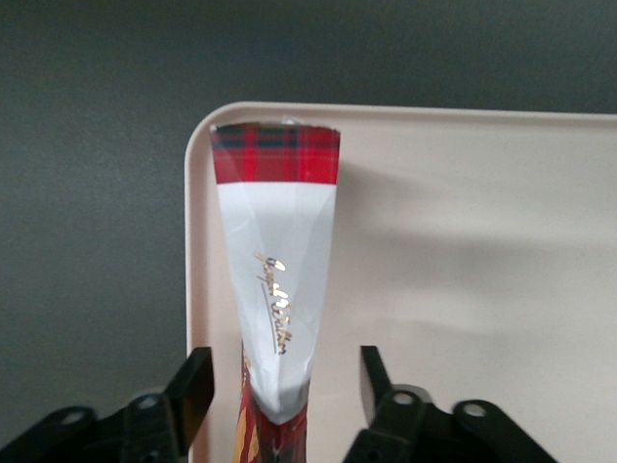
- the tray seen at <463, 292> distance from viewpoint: 9 inches.
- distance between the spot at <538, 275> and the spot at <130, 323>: 10 inches.
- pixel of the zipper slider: Zipper slider not visible.
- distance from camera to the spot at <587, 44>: 8 inches.
